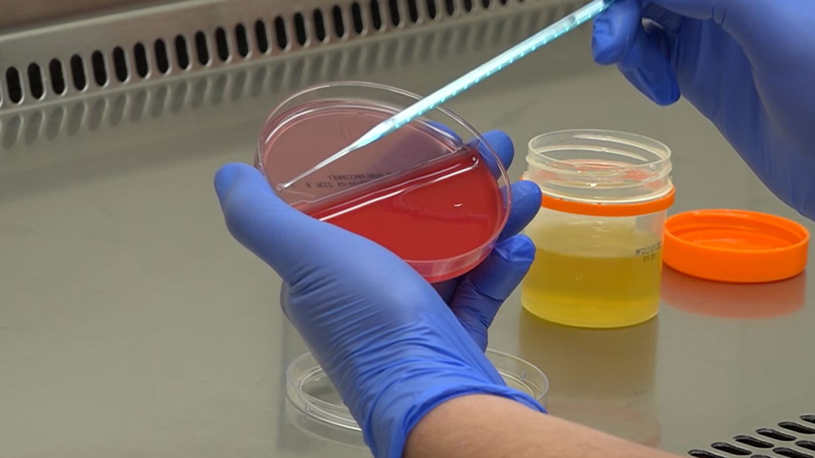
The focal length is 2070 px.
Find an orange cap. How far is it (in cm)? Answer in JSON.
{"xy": [735, 245], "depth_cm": 86.6}
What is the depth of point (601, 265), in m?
0.784
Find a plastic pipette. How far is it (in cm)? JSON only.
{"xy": [469, 81], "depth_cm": 70.2}
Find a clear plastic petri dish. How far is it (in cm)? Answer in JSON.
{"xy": [337, 415], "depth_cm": 72.0}
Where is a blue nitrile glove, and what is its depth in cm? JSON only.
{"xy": [385, 313], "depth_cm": 65.1}
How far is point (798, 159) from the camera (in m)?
0.781
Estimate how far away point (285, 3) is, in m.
1.023
